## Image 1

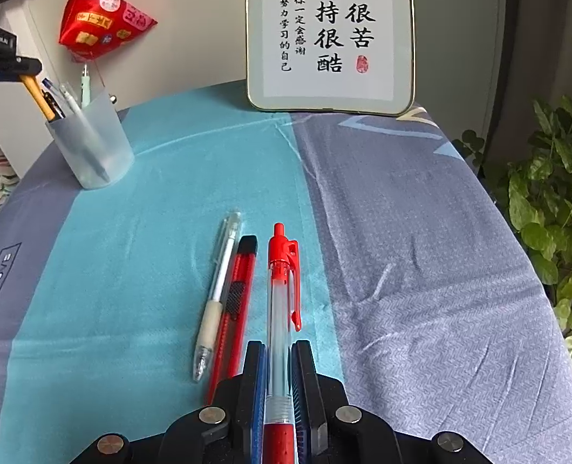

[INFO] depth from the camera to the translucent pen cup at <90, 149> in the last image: 30 centimetres
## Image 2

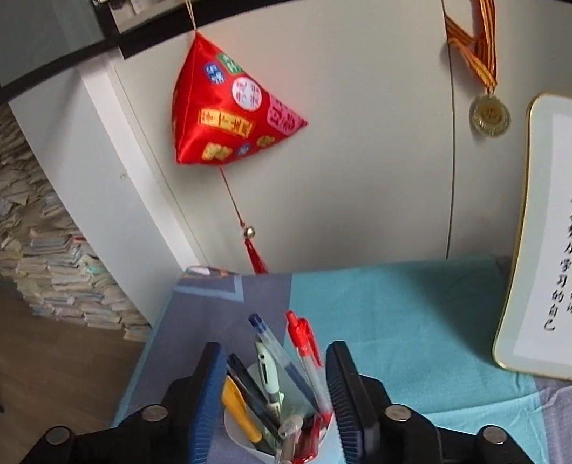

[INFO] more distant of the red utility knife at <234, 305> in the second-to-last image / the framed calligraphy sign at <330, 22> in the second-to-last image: The framed calligraphy sign
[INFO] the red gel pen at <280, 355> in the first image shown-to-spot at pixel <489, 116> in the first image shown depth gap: 63 centimetres
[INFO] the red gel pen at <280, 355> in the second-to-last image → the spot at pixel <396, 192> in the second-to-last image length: 19 centimetres
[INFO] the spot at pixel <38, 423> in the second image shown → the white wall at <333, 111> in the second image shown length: 139 centimetres
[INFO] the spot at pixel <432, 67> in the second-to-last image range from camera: 66 centimetres
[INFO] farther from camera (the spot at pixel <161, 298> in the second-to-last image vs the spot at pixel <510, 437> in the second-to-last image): The spot at pixel <161, 298> in the second-to-last image
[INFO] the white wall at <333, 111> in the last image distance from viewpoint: 48 centimetres
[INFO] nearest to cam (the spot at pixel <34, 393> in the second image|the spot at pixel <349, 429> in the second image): The spot at pixel <349, 429> in the second image
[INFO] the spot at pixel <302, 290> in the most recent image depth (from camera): 39 centimetres
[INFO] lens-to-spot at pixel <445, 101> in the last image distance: 43 centimetres
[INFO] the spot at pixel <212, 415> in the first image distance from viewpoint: 7 centimetres
